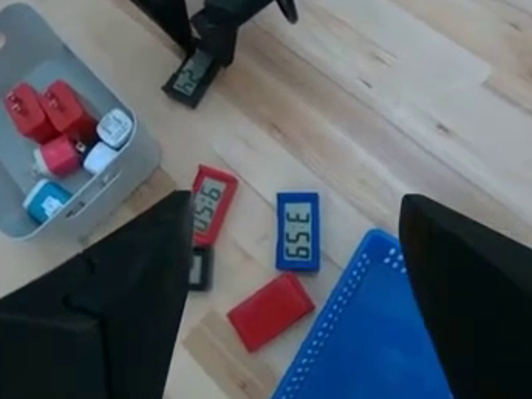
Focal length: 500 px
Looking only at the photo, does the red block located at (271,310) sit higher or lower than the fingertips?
lower
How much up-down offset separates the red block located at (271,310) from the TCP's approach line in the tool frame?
down 0.215 m
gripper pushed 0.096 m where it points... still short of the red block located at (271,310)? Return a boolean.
true
